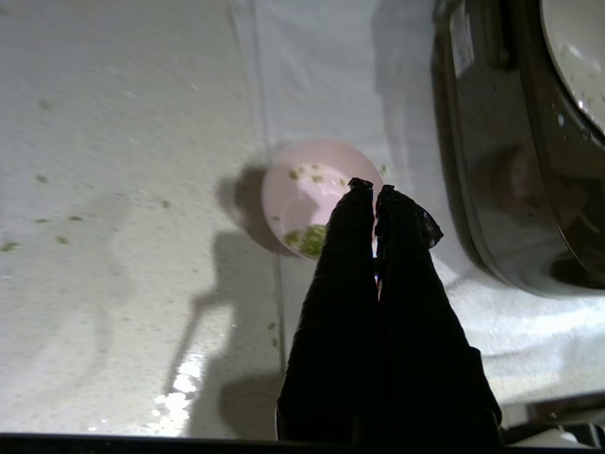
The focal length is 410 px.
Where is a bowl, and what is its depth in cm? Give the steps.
Pixel: (314, 168)
Edges: (273, 231), (352, 147)
Span in pixels = √((352 - 273)² + (231 - 147)²) = 115 px
Real span ≈ 11.4 cm
Depth = focal length · real span / span in pixels = 410 · 11.4 / 115 = 40.6 cm
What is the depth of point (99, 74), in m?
0.39
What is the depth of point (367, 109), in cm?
47.2
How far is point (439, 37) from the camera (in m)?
0.52
